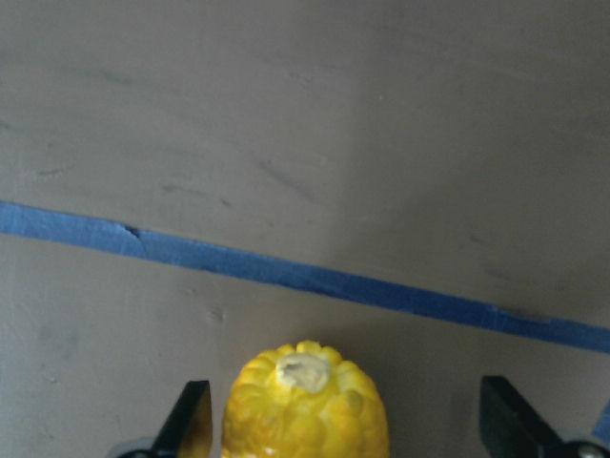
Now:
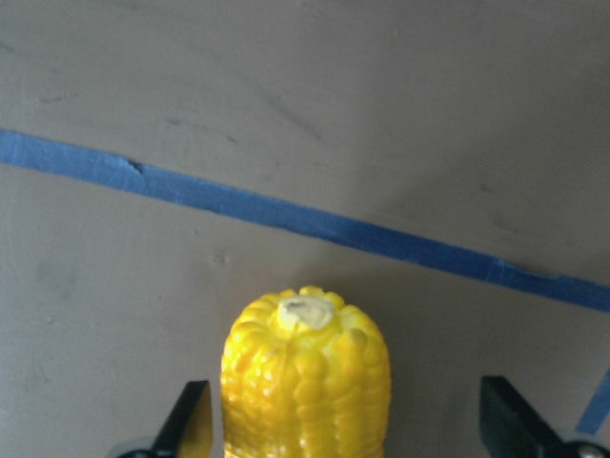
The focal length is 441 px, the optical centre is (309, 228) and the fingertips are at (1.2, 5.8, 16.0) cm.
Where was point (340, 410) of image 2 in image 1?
out of view
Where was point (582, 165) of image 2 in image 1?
[569, 213]
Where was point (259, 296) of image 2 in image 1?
[257, 353]
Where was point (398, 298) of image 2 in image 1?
[394, 346]
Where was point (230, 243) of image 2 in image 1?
[227, 300]
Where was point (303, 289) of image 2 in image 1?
[300, 345]
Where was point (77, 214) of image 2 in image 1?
[77, 278]
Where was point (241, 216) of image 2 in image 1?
[237, 274]
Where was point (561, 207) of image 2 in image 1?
[551, 254]
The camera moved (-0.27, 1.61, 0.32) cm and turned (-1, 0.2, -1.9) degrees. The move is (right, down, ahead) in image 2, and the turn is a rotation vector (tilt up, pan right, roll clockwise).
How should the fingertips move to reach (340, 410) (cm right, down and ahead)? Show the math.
Same point in image 1: out of view, so can't triangulate
Depth by eye ≈ 11.8 cm
Right of the camera = (x - centre x) · depth / focal length = (340 - 309) · 11.8 / 441 = 0.8 cm
Down from the camera = (y - centre y) · depth / focal length = (410 - 228) · 11.8 / 441 = 4.9 cm
Offset = (right, down, depth) - fingertips = (0.8, 4.9, 11.8) - (1.2, 5.8, 16.0) = (-0.4, -0.9, -4.2) cm
If I closed now, would that point be between the fingertips? maybe
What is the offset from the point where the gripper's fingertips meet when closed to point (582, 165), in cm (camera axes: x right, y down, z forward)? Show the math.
Same point in image 1: (569, 213)
Lens distortion: small
With the camera's turn undone = (569, 213) rotated by (1, -0.2, 1.9) degrees = (568, 214)
Parallax in y = 214 - 165 = 49 px
Pixels from centre = 214 - 228 = -14 px
Depth = (focal length · move down - pixels from centre · move ahead) / parallax = (441 · 1.61 - (-14) · 0.32) / 49 = (710.01 - (-4.48)) / 49 = 714.49 / 49 = 14.6 cm
Right of the camera = (x - centre x) · depth / focal length = (582 - 309) · 14.6 / 441 = 9.0 cm
Down from the camera = (y - centre y) · depth / focal length = (165 - 228) · 14.6 / 441 = -2.1 cm
Offset = (right, down, depth) - fingertips = (9.0, -2.1, 14.6) - (1.2, 5.8, 16.0) = (7.8, -7.9, -1.4) cm
If I closed now, would that point be between the fingertips? no
